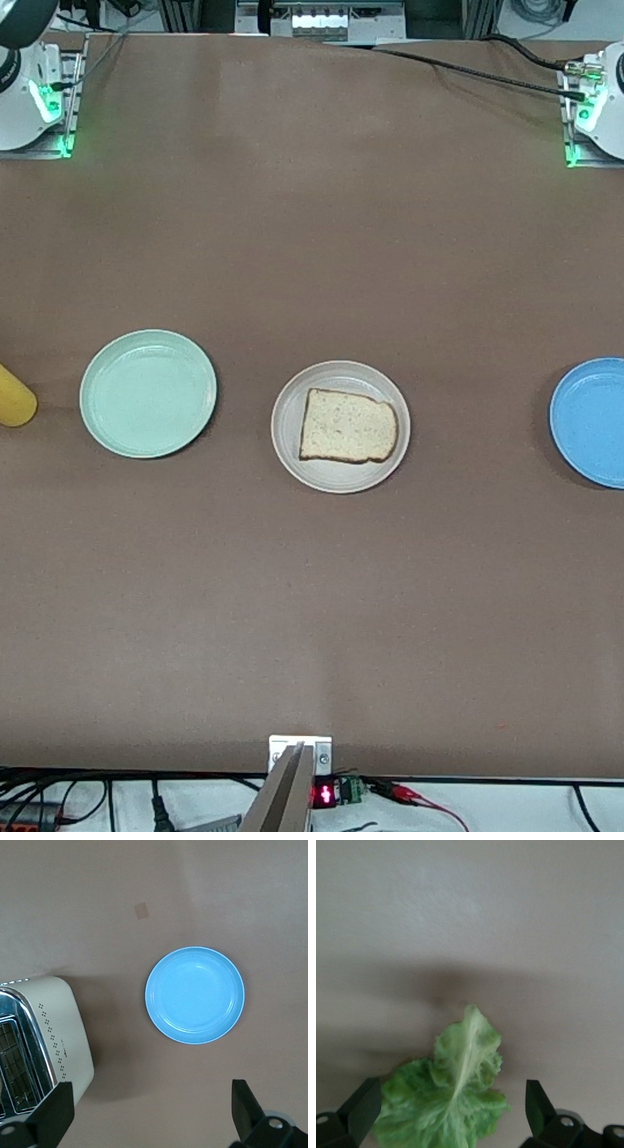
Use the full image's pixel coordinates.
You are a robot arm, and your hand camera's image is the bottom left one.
Lining up the fingers on the blue plate @ (195,995) means moving them 2.3 in to the right and 0.3 in up.
I need to move sideways to line up with the toaster @ (52,1038), and the move is 7.0 in to the left.
The remaining forward travel before the fingers are even with the toaster @ (52,1038) is 9.8 in.
